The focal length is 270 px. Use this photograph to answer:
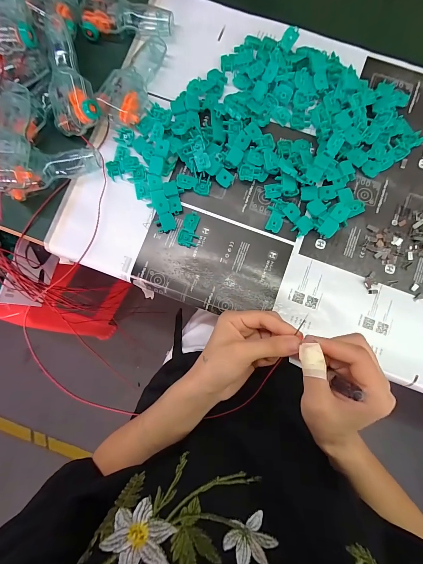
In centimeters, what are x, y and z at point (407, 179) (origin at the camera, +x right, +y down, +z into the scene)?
(25.3, -13.2, 34.5)

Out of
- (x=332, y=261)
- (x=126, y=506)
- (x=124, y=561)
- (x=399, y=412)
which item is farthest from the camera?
(x=399, y=412)

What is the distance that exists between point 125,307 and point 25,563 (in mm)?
772

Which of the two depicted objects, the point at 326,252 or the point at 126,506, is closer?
the point at 126,506

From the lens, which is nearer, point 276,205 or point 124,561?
point 124,561

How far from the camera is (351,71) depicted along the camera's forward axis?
1.152ft

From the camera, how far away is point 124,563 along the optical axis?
162 mm

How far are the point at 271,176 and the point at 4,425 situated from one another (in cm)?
120.7

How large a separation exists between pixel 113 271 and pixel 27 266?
23.9cm

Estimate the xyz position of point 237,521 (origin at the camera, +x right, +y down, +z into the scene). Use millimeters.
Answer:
(20, 188, 210)

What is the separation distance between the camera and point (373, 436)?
109.2 centimetres

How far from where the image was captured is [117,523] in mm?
183

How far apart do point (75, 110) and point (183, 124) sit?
12.9 centimetres

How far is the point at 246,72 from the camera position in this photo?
1.155 feet

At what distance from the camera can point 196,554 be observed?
0.181 meters

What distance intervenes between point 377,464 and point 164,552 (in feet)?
0.785

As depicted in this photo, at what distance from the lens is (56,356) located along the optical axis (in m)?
1.128

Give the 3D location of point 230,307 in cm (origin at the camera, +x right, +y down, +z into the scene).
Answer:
(2.3, 3.2, 33.4)

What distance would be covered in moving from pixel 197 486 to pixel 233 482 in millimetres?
37

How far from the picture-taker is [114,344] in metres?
1.032

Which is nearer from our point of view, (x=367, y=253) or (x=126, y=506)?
(x=126, y=506)

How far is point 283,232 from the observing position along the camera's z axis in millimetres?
341

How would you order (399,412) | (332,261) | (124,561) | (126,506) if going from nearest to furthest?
(124,561) < (126,506) < (332,261) < (399,412)
